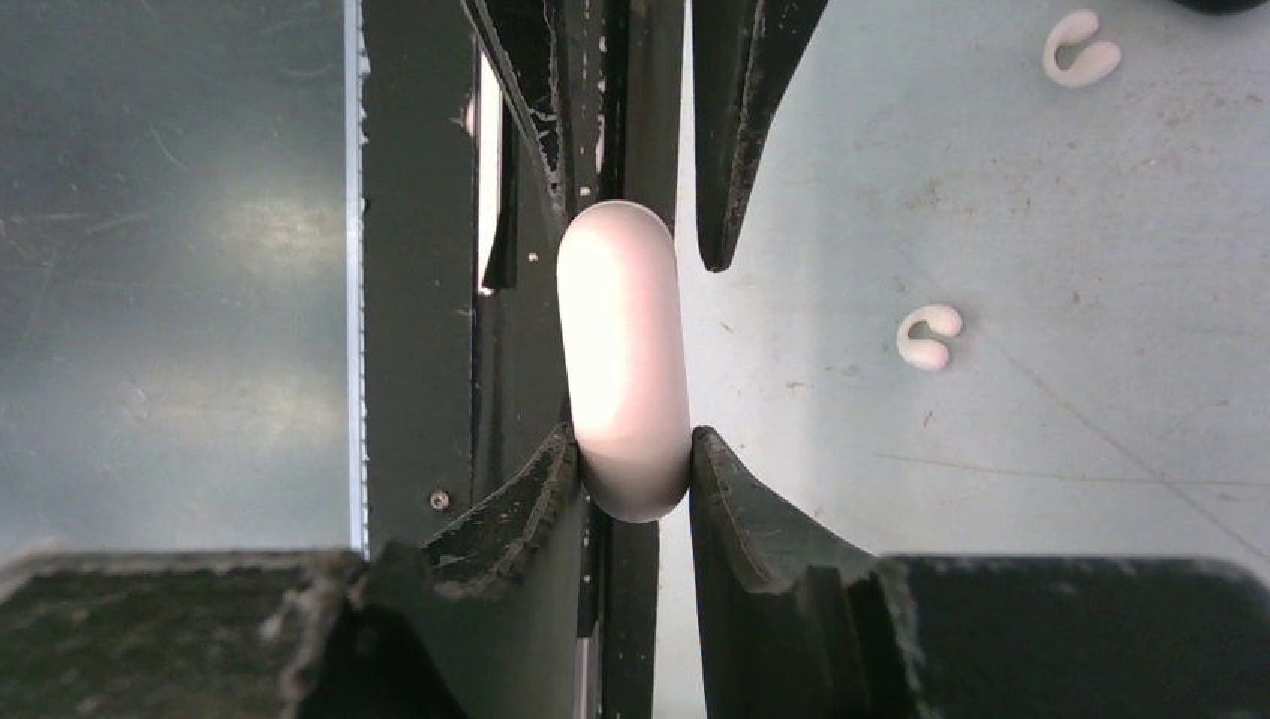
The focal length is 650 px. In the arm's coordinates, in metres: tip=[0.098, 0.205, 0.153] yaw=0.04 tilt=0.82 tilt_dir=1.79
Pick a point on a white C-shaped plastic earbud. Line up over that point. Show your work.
White C-shaped plastic earbud: pixel (923, 352)
Going straight down, the gripper lands at: (637, 437)
Gap right in the image ≈ 0.092 m
Gap up in the image ≈ 0.010 m
Image right, in the arm's axes = (cos(yaw), sin(yaw)) = (cos(0.04), sin(0.04)) = (0.999, 0.040)
Image up, in the arm's axes = (-sin(yaw), cos(yaw)) = (-0.040, 0.999)
Move = gap right · image right + gap up · image up = 0.092 · (0.999, 0.040) + 0.010 · (-0.040, 0.999) = (0.092, 0.014) m
Target = tip + move = (0.098, 0.205) + (0.092, 0.014) = (0.190, 0.219) m
Distance to move = √(0.092² + 0.014²) = 0.093 m
Lined up to begin with (within 0.02 m)? 0.093 ≥ 0.02, so no
